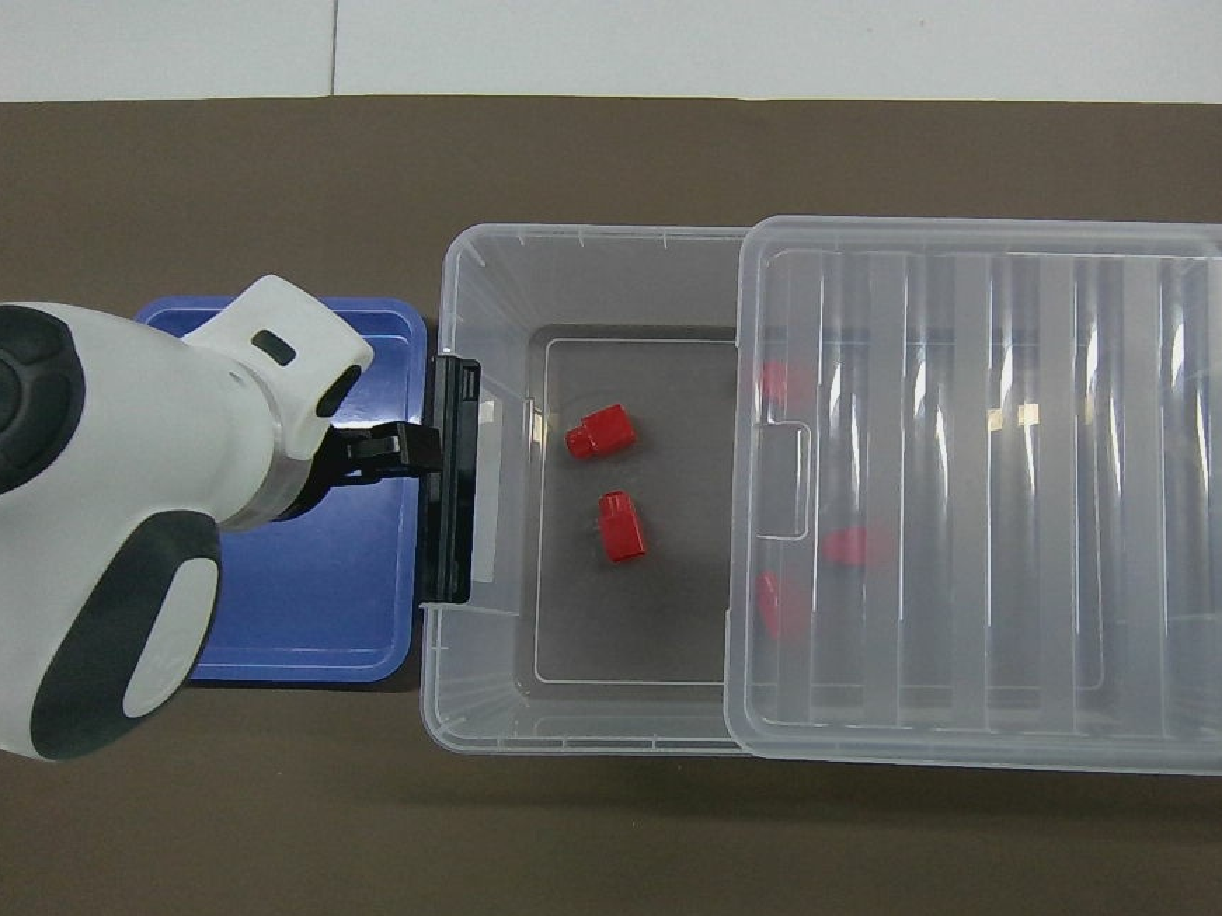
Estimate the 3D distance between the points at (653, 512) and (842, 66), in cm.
45.9
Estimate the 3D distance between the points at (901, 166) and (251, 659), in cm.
72.7
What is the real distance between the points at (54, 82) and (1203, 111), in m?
1.084
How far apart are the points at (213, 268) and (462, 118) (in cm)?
26.7
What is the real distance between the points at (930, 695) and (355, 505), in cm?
52.3
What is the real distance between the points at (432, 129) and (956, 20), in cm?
50.5
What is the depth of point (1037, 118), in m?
0.895
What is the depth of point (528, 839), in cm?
82.4
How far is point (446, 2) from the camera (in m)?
0.915
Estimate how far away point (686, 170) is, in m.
0.892
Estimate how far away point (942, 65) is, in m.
0.908
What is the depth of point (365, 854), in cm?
81.8
